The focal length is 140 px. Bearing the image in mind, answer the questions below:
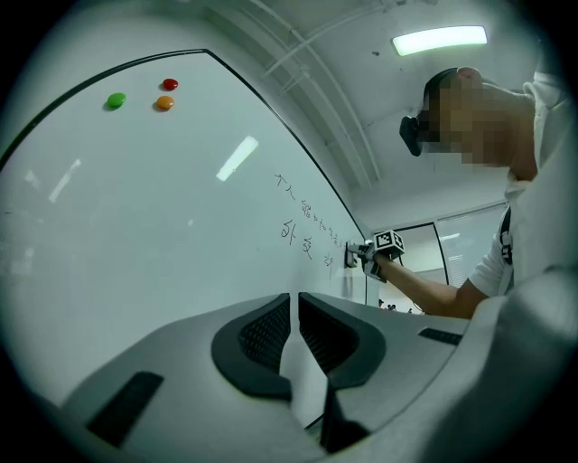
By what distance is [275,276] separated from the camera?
23.5cm

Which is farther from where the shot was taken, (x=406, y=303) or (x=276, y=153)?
(x=406, y=303)

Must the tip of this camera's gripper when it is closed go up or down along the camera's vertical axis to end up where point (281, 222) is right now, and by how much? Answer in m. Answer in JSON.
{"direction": "up", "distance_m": 0.065}

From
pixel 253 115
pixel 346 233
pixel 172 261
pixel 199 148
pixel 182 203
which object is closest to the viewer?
pixel 172 261

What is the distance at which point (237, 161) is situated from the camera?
0.742 ft

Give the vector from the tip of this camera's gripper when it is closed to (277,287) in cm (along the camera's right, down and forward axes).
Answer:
(-3.0, 5.2, 12.5)

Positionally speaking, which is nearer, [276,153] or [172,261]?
[172,261]

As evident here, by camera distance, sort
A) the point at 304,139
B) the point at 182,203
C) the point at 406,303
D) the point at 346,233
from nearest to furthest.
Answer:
the point at 182,203
the point at 346,233
the point at 304,139
the point at 406,303

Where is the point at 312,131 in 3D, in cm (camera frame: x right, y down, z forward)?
(32.6, -137.6, 168.4)

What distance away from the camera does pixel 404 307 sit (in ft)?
7.362

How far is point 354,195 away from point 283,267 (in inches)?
102.48

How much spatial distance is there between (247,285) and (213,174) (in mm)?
176

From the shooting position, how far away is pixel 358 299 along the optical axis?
564 millimetres

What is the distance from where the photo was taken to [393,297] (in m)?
2.475

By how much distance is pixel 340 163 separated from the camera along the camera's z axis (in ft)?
7.317

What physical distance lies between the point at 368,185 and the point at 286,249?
8.301 feet

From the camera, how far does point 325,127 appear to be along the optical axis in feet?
5.740

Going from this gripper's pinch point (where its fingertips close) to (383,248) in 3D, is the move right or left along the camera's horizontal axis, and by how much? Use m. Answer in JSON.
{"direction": "right", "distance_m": 0.287}

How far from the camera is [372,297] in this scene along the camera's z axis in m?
0.824

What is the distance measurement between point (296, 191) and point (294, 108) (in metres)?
1.802

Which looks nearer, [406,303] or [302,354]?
[302,354]

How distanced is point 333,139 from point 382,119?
2.655 feet

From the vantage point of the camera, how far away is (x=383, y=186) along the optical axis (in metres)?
2.147

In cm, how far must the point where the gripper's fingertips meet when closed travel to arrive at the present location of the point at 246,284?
11.3

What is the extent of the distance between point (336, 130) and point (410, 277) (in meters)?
2.052

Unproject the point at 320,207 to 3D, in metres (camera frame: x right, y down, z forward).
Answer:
(0.099, -0.069, 0.436)

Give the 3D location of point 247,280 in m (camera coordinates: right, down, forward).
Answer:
(-0.065, 0.079, 0.193)
